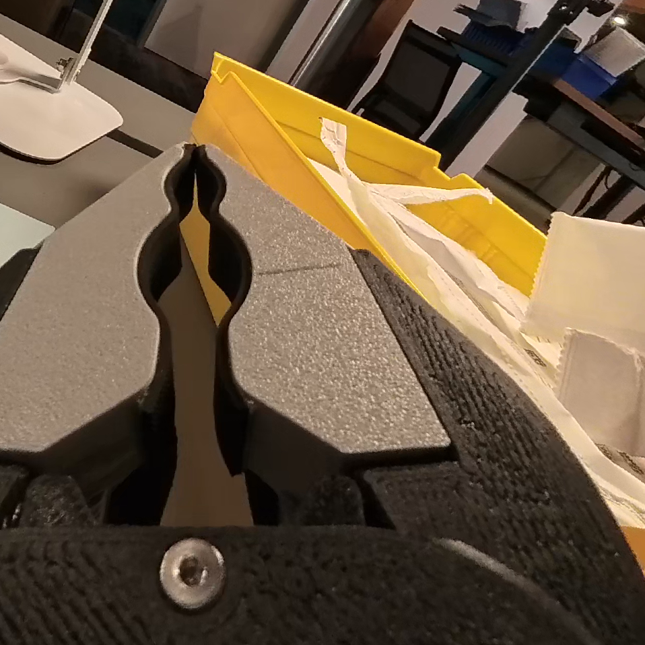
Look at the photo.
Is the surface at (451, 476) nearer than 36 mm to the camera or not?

no

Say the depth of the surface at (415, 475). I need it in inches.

2.8 in

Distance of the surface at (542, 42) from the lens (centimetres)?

66.0 cm

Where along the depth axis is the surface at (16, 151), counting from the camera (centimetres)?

26.4 cm

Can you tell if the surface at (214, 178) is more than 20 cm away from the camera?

no

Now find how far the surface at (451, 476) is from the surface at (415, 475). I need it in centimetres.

0.4 cm

